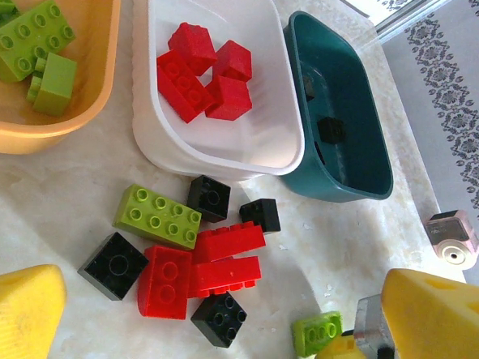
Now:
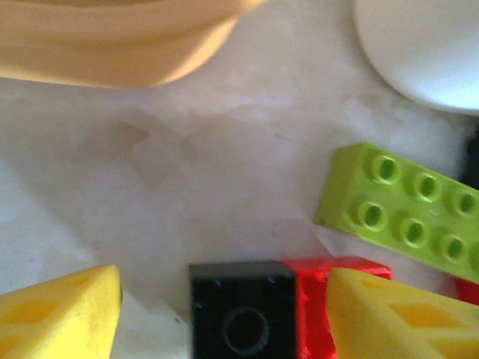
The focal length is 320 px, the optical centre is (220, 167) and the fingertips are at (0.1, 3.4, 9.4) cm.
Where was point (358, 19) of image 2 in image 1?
[133, 130]
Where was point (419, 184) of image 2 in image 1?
[158, 201]
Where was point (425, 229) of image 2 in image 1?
[160, 221]
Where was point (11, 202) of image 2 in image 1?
out of view
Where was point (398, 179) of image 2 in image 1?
[149, 199]
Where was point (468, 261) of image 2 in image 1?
[181, 235]
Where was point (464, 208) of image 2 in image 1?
[178, 212]
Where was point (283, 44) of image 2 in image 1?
[97, 139]
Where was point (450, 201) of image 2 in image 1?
[172, 209]
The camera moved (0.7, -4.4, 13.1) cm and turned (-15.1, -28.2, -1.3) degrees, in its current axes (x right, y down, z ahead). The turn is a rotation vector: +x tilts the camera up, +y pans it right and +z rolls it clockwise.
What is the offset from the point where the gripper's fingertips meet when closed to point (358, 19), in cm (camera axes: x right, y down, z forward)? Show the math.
In image 1: (133, 130)
Lens distortion: small
Corrected for the turn = (133, 130) rotated by (15.1, 28.2, 1.3) degrees = (296, 39)
Disparity in x = 296 - 358 = -62 px
Pixels from centre = 296 - 220 = 76 px
Depth = (focal length × move right - pixels from centre × move ahead) / disparity = (320 × 0.7 - 76 × 13.1) / (-62) = (224 - 995.6) / (-62) = -771.6 / (-62) = 12.4 cm
Right of the camera = (x - centre x) × depth / focal length = (358 - 220) × 12.4 / 320 = 5.3 cm
Down from the camera = (y - centre y) × depth / focal length = (19 - 167) × 12.4 / 320 = -5.7 cm
Offset = (right, down, depth) - fingertips = (5.3, -5.7, 12.4) - (0.1, 3.4, 9.4) = (5.2, -9.1, 3.0) cm
If I closed now, would that point be between the fingertips? no
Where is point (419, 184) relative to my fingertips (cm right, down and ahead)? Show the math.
In image 1: (158, 201)
Lens distortion: small
Corrected for the turn = (158, 201) rotated by (15.1, 28.2, 1.3) degrees = (321, 114)
Disparity in x = 321 - 419 = -98 px
Pixels from centre = 321 - 220 = 101 px
Depth = (focal length × move right - pixels from centre × move ahead) / disparity = (320 × 0.7 - 101 × 13.1) / (-98) = (224 - 1323.1) / (-98) = -1099.1 / (-98) = 11.2 cm
Right of the camera = (x - centre x) × depth / focal length = (419 - 220) × 11.2 / 320 = 7.0 cm
Down from the camera = (y - centre y) × depth / focal length = (184 - 167) × 11.2 / 320 = 0.6 cm
Offset = (right, down, depth) - fingertips = (7.0, 0.6, 11.2) - (0.1, 3.4, 9.4) = (6.9, -2.8, 1.8) cm
If I closed now, would that point be between the fingertips? no
